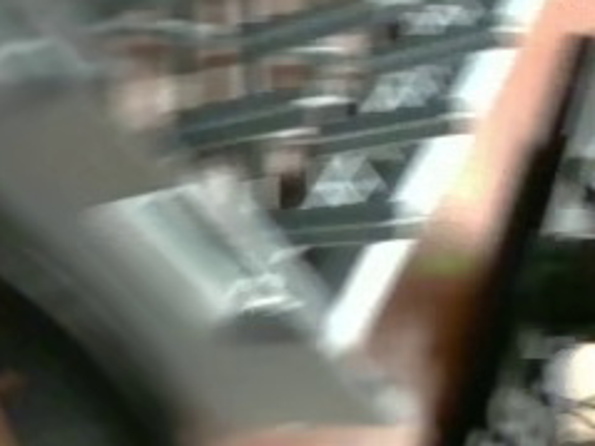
<question>Which lies at the greater depth: pixel (125, 133) or pixel (247, 392)?
1. pixel (247, 392)
2. pixel (125, 133)</question>
<answer>1</answer>
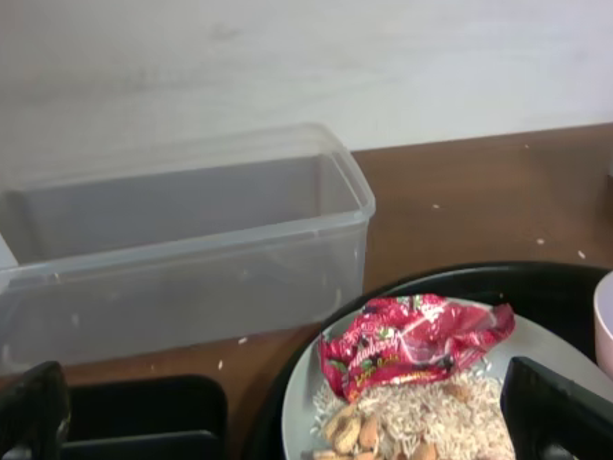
<question>Which lies at the greater depth: pixel (321, 86) or pixel (252, 252)?
1. pixel (321, 86)
2. pixel (252, 252)</question>
<answer>1</answer>
